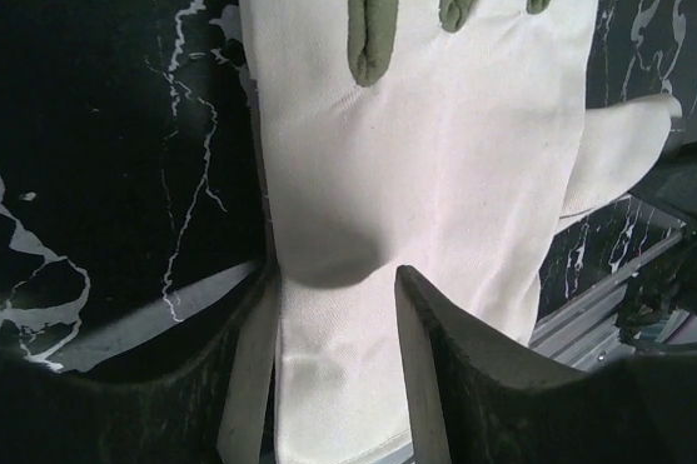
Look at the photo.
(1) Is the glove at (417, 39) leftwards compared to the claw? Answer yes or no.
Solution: no
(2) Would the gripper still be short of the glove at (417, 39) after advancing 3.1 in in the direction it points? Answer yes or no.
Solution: no
